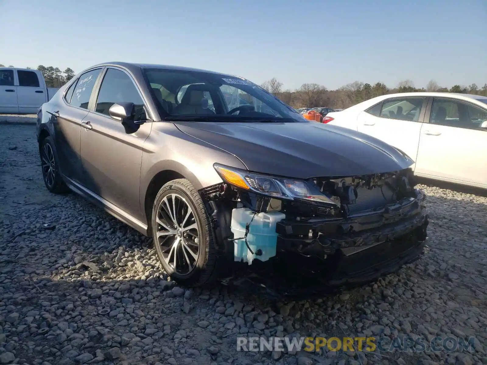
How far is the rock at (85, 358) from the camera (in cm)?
192.2
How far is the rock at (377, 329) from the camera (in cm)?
229.5
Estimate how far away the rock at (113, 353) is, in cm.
196.3
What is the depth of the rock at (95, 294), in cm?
253.7
